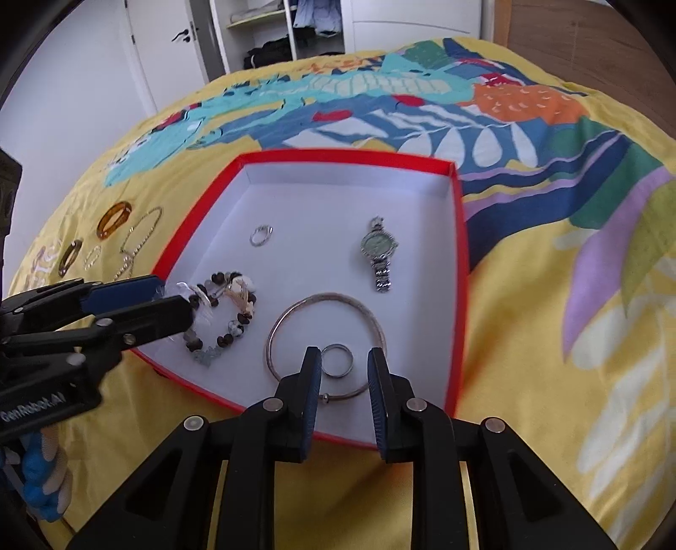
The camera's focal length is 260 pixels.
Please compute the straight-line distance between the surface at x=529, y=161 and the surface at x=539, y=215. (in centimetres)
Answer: Around 12.2 cm.
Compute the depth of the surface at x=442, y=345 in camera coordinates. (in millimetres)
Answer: It's 142 mm away.
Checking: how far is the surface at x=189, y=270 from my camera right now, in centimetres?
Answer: The camera is 19.1 cm from the surface at x=189, y=270.
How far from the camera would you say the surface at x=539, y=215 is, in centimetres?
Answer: Its depth is about 16.9 cm.
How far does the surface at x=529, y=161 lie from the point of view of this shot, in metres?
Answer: It's about 0.227 m away.
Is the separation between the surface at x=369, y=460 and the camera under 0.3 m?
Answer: Yes
